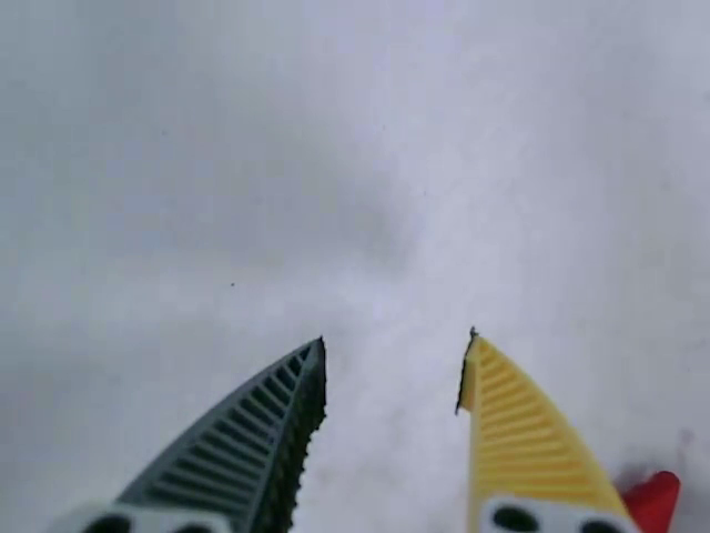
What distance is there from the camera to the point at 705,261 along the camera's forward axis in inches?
6.35

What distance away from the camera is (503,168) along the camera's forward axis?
0.154 m

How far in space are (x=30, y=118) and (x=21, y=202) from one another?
24 millimetres

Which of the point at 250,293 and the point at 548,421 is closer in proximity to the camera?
the point at 548,421

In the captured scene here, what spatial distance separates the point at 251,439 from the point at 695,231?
5.95 inches

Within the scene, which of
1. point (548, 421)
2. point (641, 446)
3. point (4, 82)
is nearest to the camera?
point (548, 421)

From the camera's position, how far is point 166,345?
14.5cm

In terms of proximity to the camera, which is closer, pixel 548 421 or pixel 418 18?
pixel 548 421

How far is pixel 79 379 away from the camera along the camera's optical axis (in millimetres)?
143

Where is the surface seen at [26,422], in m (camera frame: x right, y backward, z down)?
(-0.093, -0.142, 0.044)

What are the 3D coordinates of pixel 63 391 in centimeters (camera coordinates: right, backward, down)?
(-8.3, -14.3, 3.5)

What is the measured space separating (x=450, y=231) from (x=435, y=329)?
30mm

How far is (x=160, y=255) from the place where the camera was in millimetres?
145

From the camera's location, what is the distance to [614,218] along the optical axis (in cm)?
15.8

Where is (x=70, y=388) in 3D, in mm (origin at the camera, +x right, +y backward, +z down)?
(-81, -143, 34)

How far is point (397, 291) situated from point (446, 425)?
44 millimetres

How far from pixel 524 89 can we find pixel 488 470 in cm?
11.5

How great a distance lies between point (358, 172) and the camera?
15.0 cm

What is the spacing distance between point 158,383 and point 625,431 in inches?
5.69

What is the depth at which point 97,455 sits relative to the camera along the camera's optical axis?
144 mm

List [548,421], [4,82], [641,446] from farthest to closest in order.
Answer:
[641,446], [4,82], [548,421]

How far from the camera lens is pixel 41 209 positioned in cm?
14.1
